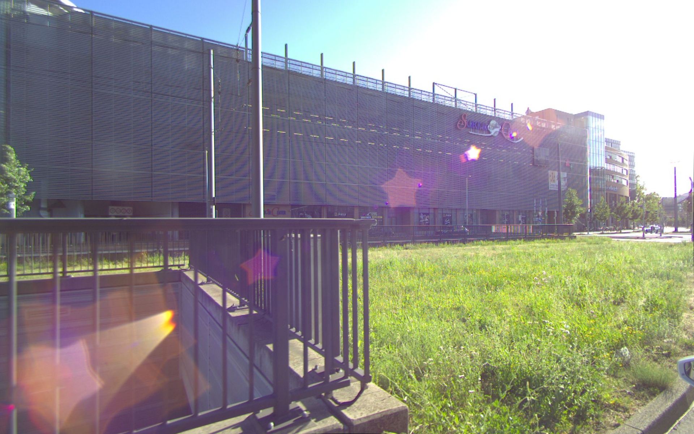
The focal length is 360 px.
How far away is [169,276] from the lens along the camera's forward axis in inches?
336

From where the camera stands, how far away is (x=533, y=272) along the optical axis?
30.0 feet

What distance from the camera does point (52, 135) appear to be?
35.0 m

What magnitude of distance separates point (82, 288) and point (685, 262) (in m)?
16.5

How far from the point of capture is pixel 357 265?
10447 millimetres

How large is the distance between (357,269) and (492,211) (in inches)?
2586

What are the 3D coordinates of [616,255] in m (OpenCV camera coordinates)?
(9.02, 1.15, 12.02)

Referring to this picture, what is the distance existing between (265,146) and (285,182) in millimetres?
5149

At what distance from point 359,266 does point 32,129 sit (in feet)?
132

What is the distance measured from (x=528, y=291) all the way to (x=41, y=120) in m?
44.8

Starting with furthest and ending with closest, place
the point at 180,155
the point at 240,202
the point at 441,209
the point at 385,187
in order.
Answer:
1. the point at 441,209
2. the point at 385,187
3. the point at 240,202
4. the point at 180,155

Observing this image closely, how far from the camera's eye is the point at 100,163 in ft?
122

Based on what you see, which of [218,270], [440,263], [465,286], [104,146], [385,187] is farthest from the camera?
[385,187]

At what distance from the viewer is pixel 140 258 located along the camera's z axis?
1504 centimetres

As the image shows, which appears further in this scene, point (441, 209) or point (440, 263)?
point (441, 209)

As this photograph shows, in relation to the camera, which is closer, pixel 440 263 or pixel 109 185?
pixel 440 263

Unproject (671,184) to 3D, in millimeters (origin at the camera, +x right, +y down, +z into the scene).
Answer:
(57268, -6003, 63434)

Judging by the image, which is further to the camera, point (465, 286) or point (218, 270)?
point (465, 286)

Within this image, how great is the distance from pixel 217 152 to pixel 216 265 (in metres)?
40.8

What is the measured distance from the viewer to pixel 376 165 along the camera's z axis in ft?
180

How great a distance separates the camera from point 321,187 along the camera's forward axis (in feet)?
165

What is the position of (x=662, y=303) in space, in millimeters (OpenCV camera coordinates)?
(4861, 1252, 5533)

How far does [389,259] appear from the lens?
11986 mm
